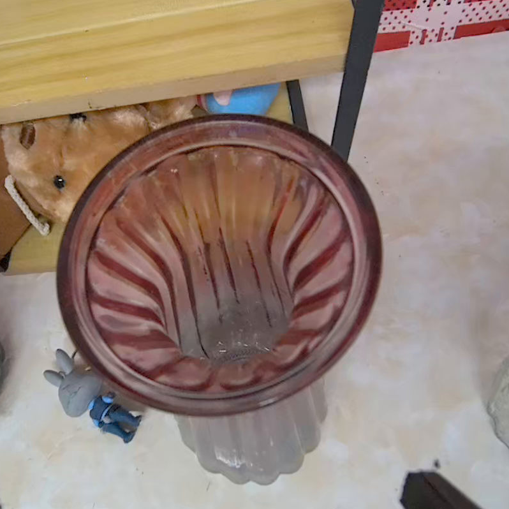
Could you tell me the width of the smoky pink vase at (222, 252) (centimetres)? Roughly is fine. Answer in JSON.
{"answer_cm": 9}

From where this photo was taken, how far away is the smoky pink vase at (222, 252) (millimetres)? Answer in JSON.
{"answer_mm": 182}

